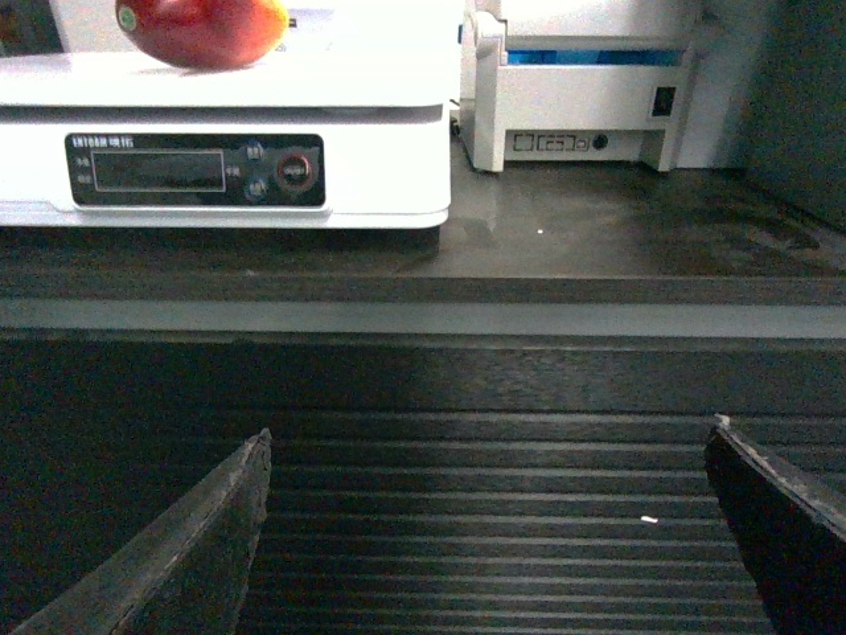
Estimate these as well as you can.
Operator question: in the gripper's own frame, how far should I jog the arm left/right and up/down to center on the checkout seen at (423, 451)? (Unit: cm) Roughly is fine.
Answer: left by 2 centimeters and down by 16 centimeters
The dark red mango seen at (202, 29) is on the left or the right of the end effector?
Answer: left
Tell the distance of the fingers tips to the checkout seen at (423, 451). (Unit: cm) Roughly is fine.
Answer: 24 centimeters
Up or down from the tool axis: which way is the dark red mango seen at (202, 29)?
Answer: up
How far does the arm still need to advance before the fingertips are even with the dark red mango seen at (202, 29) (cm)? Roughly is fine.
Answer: 27 centimeters
